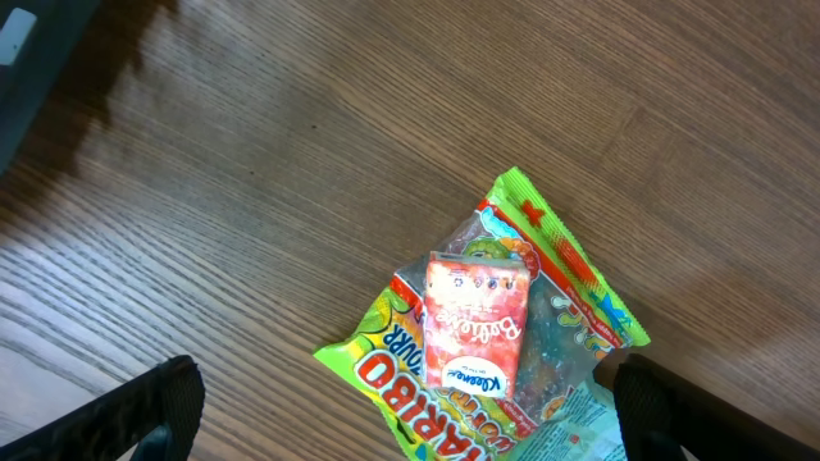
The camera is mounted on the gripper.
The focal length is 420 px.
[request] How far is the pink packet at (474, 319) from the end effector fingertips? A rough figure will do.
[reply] 12cm
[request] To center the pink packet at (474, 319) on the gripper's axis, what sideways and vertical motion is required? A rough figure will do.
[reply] Right 3cm, then down 6cm
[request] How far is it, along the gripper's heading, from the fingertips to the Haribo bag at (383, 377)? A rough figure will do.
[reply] 11cm
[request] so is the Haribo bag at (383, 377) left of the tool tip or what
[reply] Yes
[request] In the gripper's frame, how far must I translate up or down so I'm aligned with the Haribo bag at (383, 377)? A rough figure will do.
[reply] Down 11cm
